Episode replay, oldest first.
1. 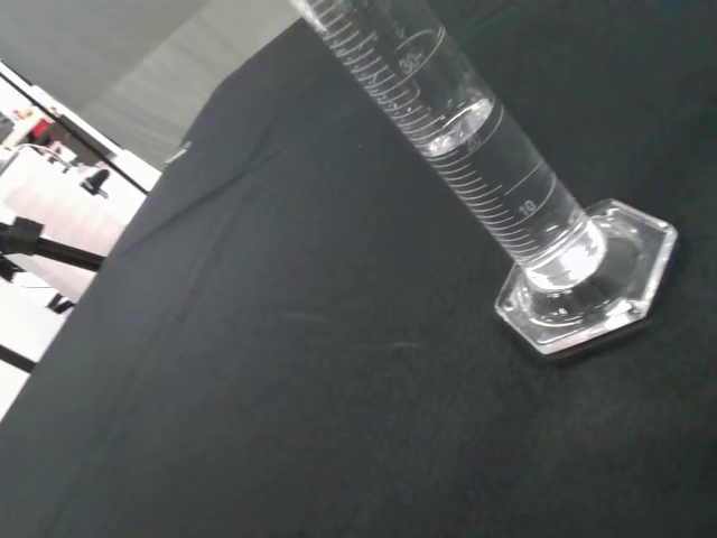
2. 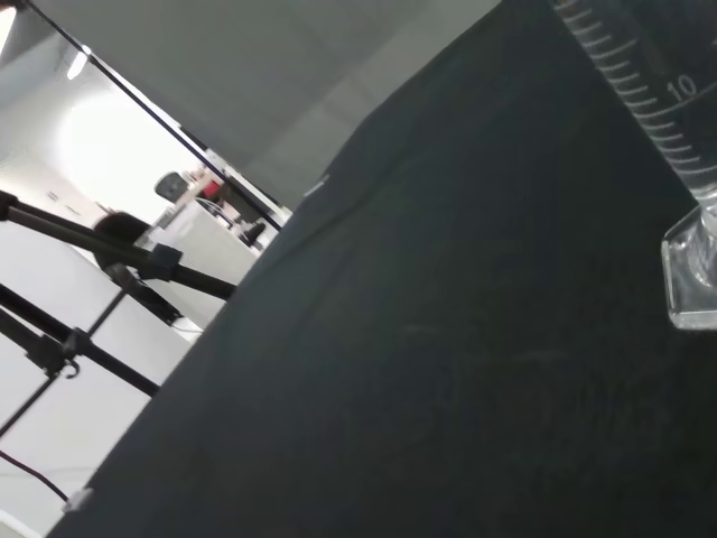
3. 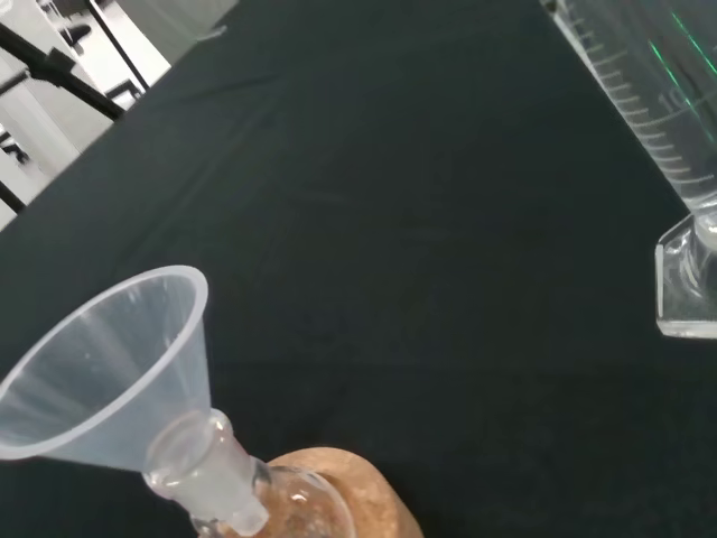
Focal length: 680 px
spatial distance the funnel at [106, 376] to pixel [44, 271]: 40.0 centimeters
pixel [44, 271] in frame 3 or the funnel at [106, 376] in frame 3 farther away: Pixel [44, 271] in frame 3
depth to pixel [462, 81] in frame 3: 48.6 centimeters
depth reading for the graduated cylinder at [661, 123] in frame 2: 14.0 centimeters
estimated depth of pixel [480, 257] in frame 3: 34.0 centimeters
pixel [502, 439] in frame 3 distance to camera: 25.9 centimeters
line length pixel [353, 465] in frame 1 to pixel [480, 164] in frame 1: 12.4 centimeters
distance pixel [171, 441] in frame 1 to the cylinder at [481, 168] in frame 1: 24.7 centimeters
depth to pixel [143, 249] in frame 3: 50.5 centimeters
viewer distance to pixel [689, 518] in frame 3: 21.1 centimeters
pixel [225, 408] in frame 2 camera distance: 42.7 centimeters
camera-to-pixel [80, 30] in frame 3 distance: 321.5 centimeters
